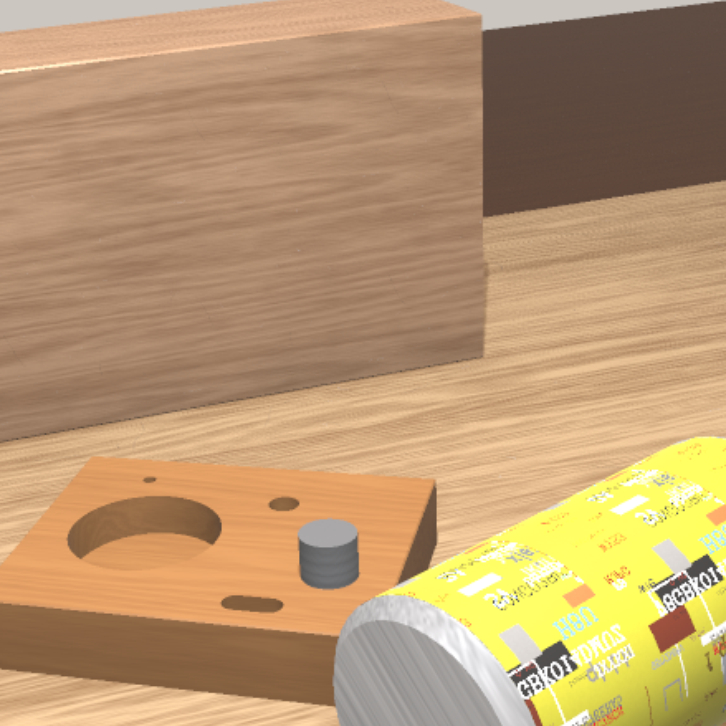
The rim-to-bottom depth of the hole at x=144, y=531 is 13 millimeters.
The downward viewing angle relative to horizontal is 22 degrees.
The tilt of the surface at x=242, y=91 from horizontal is 90 degrees.
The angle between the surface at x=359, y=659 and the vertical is 0 degrees.
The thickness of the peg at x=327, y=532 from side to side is 17 millimeters.
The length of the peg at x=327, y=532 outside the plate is 13 millimeters.
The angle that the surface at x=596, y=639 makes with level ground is 45 degrees.
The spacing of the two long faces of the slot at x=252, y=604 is 8 millimeters.
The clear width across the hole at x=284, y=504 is 10 millimeters.
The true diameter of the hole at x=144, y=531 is 47 millimeters.
